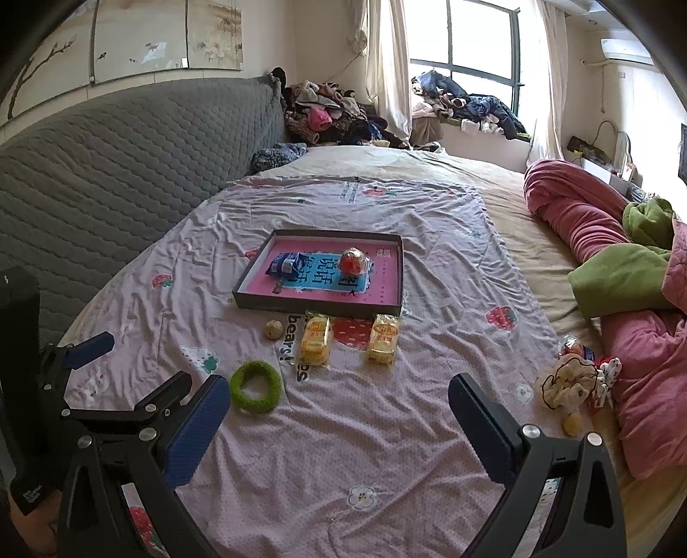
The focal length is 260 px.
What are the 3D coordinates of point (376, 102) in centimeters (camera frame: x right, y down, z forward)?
(33.8, -189.2, 198.6)

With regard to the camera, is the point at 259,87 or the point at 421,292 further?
the point at 259,87

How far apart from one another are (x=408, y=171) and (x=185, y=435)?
125.0 centimetres

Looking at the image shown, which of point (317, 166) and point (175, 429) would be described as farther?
point (317, 166)

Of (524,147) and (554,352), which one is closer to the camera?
(554,352)

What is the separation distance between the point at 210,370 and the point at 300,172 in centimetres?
101.4

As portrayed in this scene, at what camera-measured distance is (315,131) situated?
5.167 feet

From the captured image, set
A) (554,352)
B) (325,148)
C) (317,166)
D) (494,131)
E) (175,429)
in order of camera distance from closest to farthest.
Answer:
(175,429) < (554,352) < (317,166) < (325,148) < (494,131)

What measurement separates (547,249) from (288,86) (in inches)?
91.06

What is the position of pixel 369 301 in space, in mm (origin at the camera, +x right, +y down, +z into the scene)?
(50, 2, 466)

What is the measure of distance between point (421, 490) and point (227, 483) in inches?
8.74

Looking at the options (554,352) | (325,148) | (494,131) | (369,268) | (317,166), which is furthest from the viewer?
(494,131)

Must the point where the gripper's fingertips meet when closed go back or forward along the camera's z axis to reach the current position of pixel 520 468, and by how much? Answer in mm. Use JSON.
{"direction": "back", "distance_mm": 79}

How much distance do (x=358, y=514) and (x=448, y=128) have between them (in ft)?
9.850

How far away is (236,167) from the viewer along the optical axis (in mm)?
1115

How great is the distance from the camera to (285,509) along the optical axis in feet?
0.704

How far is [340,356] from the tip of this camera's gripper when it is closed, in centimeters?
25.5

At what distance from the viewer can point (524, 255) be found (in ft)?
1.880

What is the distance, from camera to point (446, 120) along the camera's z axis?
6.875ft

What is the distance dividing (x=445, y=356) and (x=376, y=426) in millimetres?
152

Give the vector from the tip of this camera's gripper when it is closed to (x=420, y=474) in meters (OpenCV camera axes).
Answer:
(0.089, 0.161, 0.113)

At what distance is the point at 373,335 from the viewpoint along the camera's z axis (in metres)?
0.379

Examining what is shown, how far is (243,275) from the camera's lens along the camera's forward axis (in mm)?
495

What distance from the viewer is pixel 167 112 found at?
0.649 meters

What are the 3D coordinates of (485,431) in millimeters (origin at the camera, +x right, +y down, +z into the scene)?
(52, 47, 76)

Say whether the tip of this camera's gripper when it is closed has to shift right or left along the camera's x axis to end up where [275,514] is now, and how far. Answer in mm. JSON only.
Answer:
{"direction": "left", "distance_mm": 72}

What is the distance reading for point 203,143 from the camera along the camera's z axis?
87.7 centimetres
